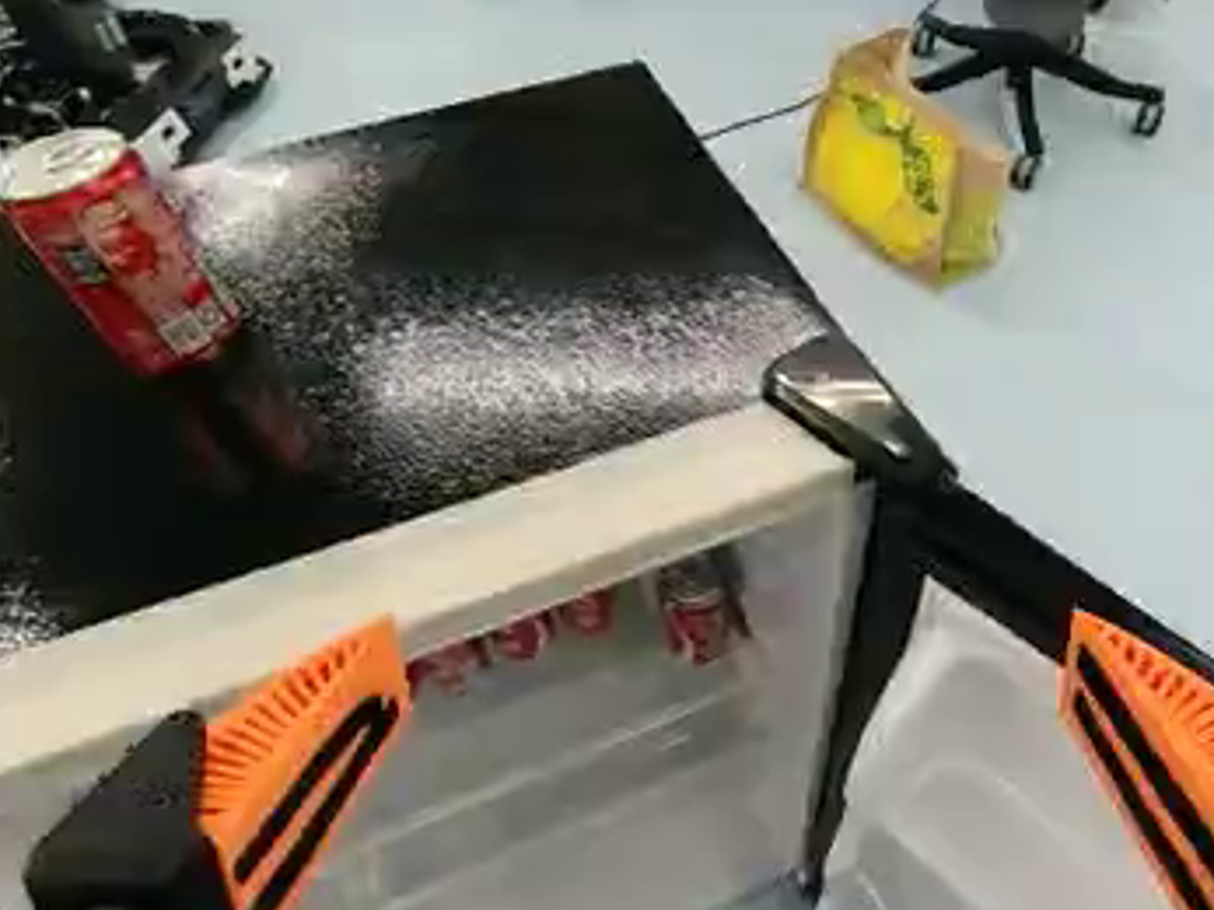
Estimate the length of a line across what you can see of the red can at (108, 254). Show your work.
Real size ~ 6.0 cm
Edge pixels: (64, 288), (176, 204)
Size in pixels = sqrt((176 - 64)**2 + (288 - 204)**2) = 140 px
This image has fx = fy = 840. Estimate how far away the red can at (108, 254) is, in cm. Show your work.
Distance = focal length * real size / size in pixels = 840 * 6.0 / 140 = 36.0 cm
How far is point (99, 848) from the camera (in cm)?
11.2
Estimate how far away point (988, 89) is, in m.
2.055
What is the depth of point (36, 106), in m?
1.863
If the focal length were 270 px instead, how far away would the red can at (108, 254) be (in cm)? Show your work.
Distance = focal length * real size / size in pixels = 270 * 6.0 / 140 = 11.6 cm
